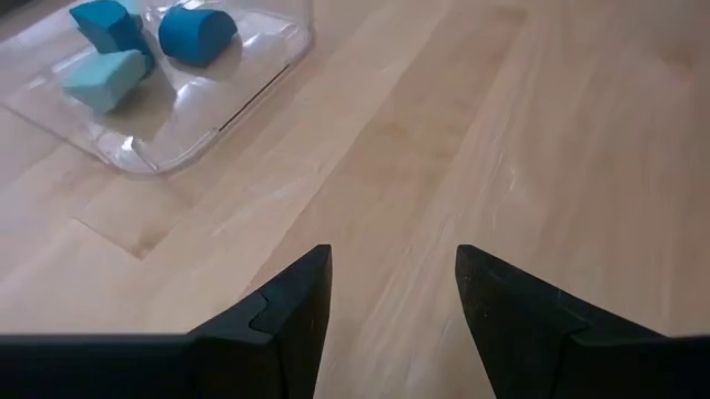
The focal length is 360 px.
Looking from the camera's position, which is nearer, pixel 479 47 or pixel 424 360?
pixel 424 360

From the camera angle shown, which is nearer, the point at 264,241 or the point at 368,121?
the point at 264,241

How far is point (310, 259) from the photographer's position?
0.095 meters

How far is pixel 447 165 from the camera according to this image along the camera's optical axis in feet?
0.544

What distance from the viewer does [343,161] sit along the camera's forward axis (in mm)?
171

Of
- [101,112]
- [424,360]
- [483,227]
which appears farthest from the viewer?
[101,112]

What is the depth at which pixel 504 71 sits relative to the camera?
20.1 centimetres

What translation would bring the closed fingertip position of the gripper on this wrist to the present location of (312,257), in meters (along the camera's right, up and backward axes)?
(-0.022, 0.004, 0.013)

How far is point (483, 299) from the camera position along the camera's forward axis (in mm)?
86

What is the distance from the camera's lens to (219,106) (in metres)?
0.198

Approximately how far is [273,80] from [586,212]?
17.3 cm

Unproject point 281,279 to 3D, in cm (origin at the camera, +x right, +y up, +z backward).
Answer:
(-1.7, -1.7, -8.2)

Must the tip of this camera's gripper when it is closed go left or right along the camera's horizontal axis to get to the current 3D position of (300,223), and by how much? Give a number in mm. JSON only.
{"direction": "left", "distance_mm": 35}

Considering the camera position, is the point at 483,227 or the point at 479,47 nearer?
the point at 483,227

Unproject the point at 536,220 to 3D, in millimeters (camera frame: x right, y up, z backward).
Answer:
(73, -7, -147)

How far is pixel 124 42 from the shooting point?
0.206m

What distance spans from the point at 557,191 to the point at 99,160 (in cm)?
22.0

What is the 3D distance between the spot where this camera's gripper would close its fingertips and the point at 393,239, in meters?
0.037

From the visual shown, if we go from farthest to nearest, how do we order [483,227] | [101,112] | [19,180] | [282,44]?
[282,44] → [101,112] → [19,180] → [483,227]

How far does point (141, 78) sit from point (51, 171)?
70 millimetres

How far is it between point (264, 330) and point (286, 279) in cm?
2.2

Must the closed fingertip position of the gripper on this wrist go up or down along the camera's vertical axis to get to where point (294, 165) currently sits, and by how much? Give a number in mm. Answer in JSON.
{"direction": "up", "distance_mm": 37}

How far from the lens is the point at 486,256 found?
0.094 metres

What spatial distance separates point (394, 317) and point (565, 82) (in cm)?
15.9

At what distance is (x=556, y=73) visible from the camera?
0.197 m

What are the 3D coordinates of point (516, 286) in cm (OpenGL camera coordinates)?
(3.4, -1.8, -7.6)

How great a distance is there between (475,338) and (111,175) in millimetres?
179
